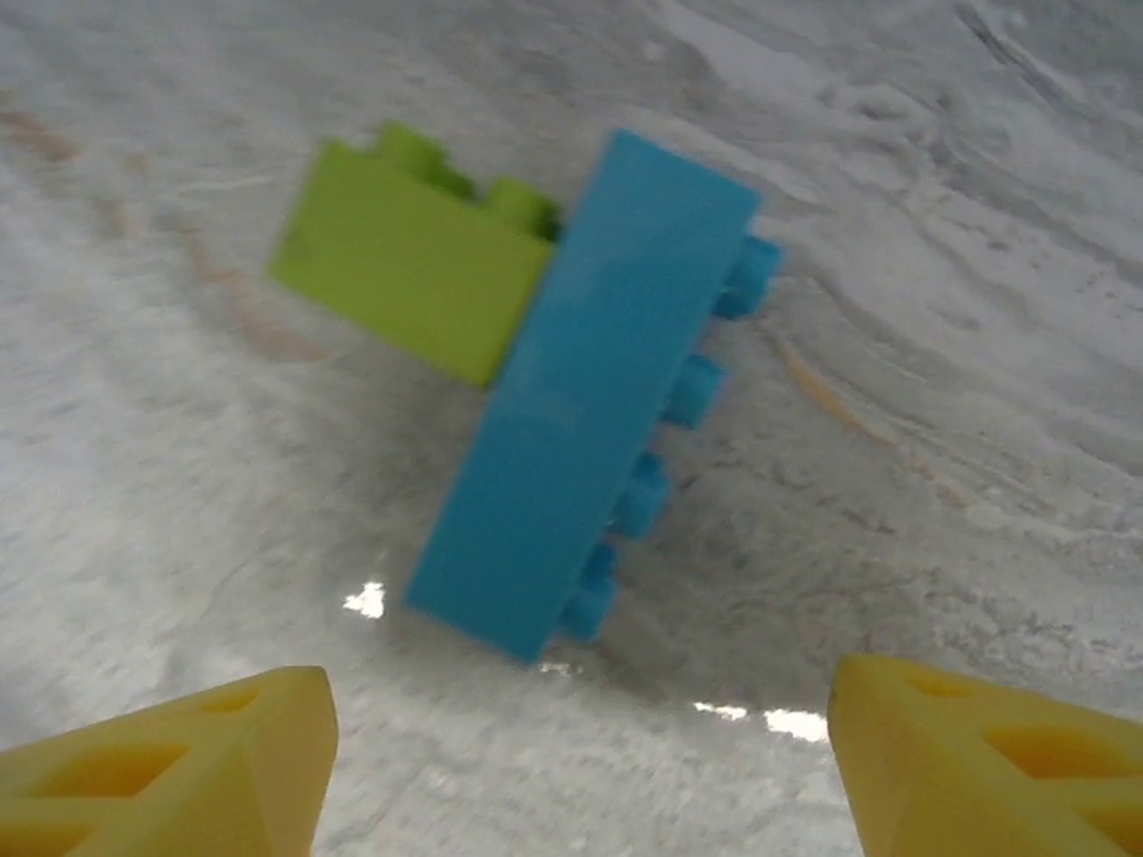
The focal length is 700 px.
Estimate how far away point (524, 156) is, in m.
0.11
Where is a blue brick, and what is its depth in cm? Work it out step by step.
Location: (656, 257)
Edges: (484, 640), (709, 169)
Span in the image = sqrt((709 - 484)^2 + (640 - 169)^2) = 522 px
True span: about 6.2 cm
Depth = focal length * true span / span in the image = 700 * 6.2 / 522 = 8.3 cm
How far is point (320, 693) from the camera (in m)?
0.09
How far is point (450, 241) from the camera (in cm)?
8.2
